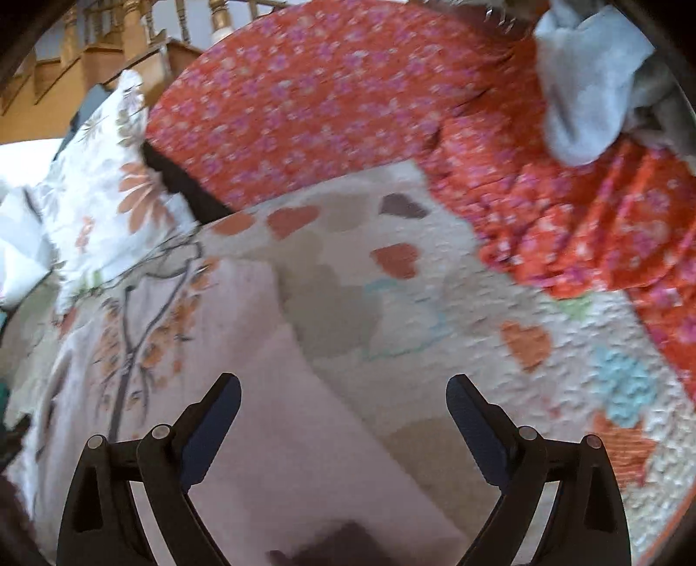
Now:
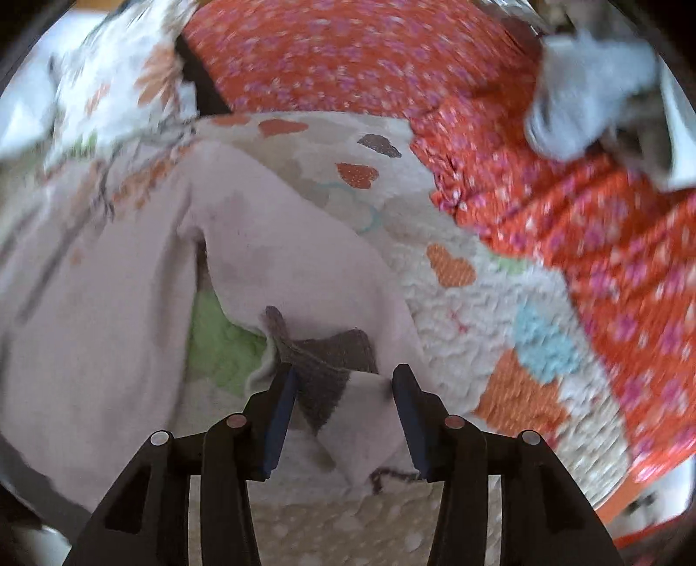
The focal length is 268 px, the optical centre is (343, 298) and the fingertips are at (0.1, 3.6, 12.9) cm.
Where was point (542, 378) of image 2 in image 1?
[630, 421]
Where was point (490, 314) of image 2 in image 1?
[575, 379]
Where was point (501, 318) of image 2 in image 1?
[585, 378]
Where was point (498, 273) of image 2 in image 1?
[569, 323]
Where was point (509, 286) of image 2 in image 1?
[582, 333]
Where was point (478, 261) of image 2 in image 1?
[549, 320]
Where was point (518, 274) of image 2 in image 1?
[587, 314]
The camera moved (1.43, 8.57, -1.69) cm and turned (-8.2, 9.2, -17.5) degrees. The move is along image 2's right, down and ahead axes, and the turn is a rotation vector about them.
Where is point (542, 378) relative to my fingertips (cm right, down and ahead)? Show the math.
In image 1: (630, 421)
Lens distortion: too large to triangulate
Depth ≈ 17.4 cm
Right of the camera ≈ 17.0 cm
Down from the camera ≈ 6.8 cm
Offset = (right, down, depth) - fingertips = (17.0, 6.8, 17.4) - (0.1, 3.6, 12.9) = (16.9, 3.2, 4.5) cm
Would closing now pinch that exact spot? no
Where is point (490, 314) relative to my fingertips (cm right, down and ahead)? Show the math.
In image 1: (575, 379)
Lens distortion: too large to triangulate
Depth ≈ 21.5 cm
Right of the camera ≈ 13.2 cm
Down from the camera ≈ 1.5 cm
Offset = (right, down, depth) - fingertips = (13.2, 1.5, 21.5) - (0.1, 3.6, 12.9) = (13.1, -2.1, 8.6) cm
Would closing now pinch that exact spot? no
